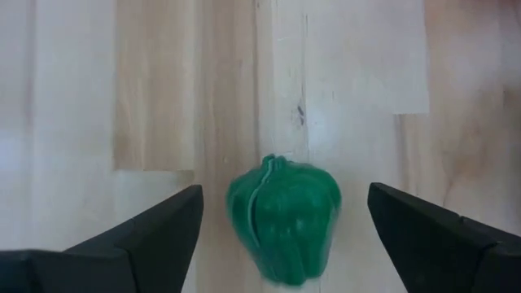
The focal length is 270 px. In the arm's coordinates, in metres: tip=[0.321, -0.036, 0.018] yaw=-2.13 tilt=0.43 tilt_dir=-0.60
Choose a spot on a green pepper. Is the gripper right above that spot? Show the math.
Green pepper: pixel (282, 198)
Going straight down, the gripper lands at: (286, 193)
Gap right in the picture ≈ -0.001 m
Gap up in the picture ≈ -0.002 m
Picture right, in the arm's axes = (cos(yaw), sin(yaw)) = (cos(-2.13), sin(-2.13)) = (-0.531, -0.848)
Picture up, in the arm's axes = (-sin(yaw), cos(yaw)) = (0.848, -0.531)
Move = gap right × picture right + gap up × picture up = -0.001 × (-0.531, -0.848) + (-0.002) × (0.848, -0.531) = (-0.001, 0.002) m
New position = tip + move = (0.321, -0.036) + (-0.001, 0.002) = (0.320, -0.034) m
Distance to move = √((-0.001)² + 0.002²) = 0.002 m
Lined up (within 0.02 m)? 0.002 < 0.02, so yes
